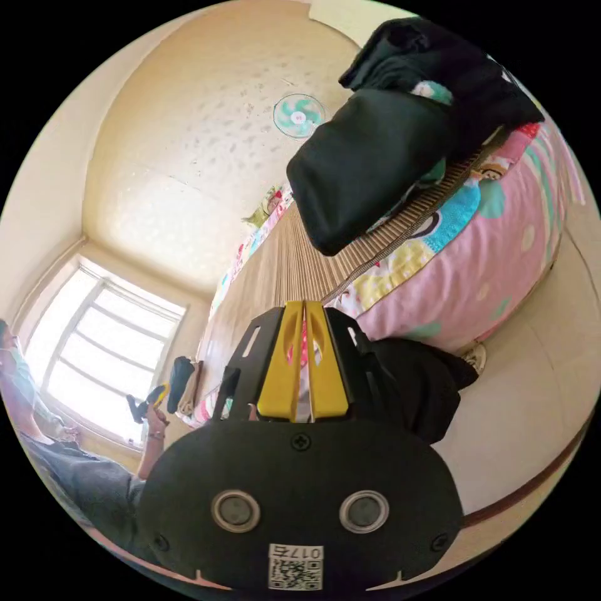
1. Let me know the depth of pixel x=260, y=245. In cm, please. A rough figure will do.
Estimated at 115 cm.
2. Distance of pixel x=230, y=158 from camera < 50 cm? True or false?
false
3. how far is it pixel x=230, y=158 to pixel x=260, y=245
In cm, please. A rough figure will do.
roughly 108 cm
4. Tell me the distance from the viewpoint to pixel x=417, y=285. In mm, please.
The depth is 203 mm.
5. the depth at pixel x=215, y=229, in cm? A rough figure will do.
Looks like 175 cm.
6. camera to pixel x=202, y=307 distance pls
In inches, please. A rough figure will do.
That's 91 in.
